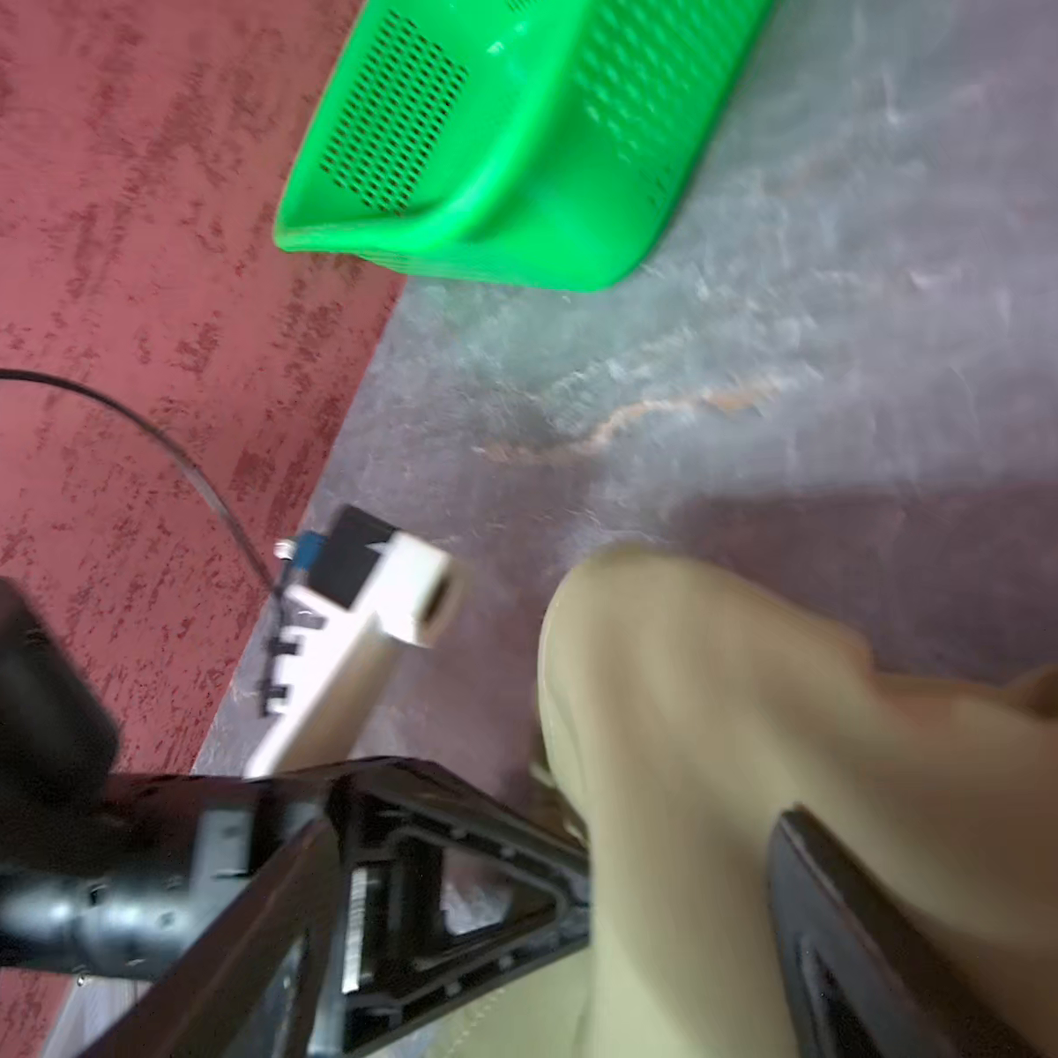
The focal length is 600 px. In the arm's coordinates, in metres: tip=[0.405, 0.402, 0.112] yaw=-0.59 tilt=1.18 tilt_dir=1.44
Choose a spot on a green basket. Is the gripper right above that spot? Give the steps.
Green basket: at (534, 137)
Where the gripper would land: (816, 859)
Offset right in the picture ~ -0.006 m
Offset up in the picture ~ 0.196 m
Picture right, in the arm's axes = (cos(yaw), sin(yaw)) = (cos(-0.59), sin(-0.59)) = (0.831, -0.556)
Picture up, in the arm's axes = (-sin(yaw), cos(yaw)) = (0.556, 0.831)
Move = offset right * picture right + offset up * picture up = -0.006 * (0.831, -0.556) + 0.196 * (0.556, 0.831) = (0.104, 0.166) m
Goal = tip + move = (0.405, 0.402) + (0.104, 0.166) = (0.509, 0.568) m
Length of the move = sqrt(0.104**2 + 0.166**2) = 0.196 m
Lined up (within 0.02 m)? 0.196 >= 0.02, so no
